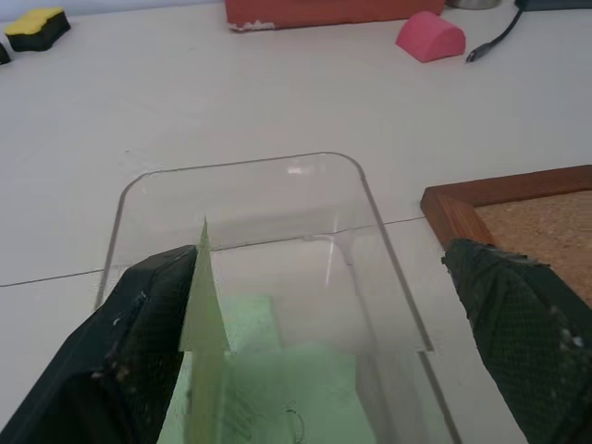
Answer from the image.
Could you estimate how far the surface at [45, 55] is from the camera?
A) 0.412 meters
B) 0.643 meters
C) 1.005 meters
A
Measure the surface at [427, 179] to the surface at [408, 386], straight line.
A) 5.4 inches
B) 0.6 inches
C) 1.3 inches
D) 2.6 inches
A
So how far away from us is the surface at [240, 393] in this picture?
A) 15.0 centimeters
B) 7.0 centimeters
A
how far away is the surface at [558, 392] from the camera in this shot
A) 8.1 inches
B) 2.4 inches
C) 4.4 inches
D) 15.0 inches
B
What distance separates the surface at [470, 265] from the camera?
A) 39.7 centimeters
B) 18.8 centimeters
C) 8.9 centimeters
C
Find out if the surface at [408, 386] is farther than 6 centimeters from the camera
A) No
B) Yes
B
